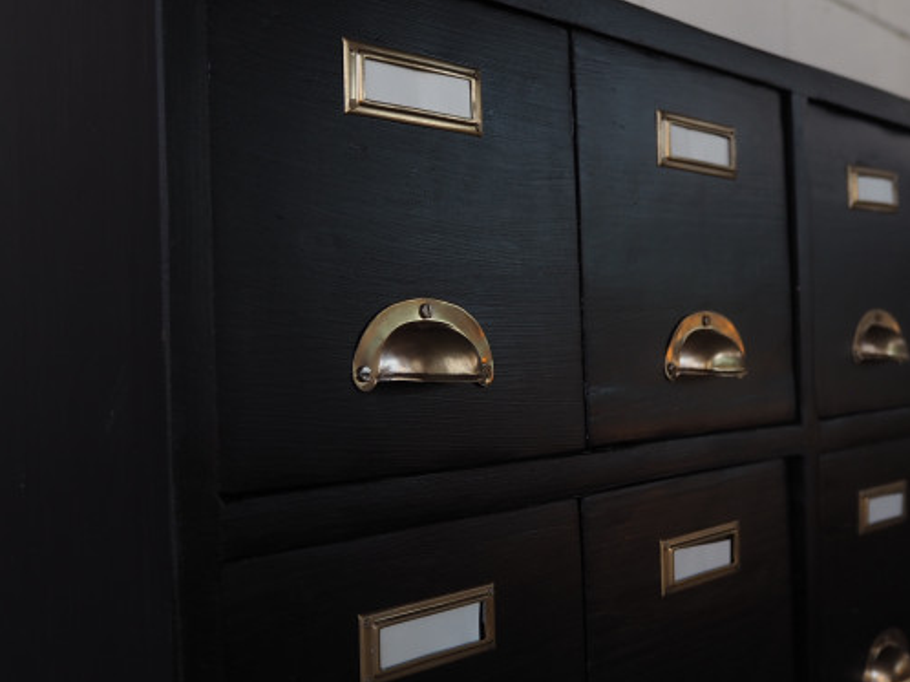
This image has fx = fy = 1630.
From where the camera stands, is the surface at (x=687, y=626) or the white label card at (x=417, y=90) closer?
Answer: white label card at (x=417, y=90)
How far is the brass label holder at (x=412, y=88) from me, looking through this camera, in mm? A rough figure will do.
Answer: 846
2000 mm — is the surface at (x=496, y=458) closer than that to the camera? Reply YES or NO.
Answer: YES
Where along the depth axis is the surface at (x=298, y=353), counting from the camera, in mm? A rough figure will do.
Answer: 787
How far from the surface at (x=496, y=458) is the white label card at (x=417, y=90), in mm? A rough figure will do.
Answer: 204
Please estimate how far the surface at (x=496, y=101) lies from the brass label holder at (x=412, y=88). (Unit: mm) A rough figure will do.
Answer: 67
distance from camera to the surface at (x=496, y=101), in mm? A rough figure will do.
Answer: 894
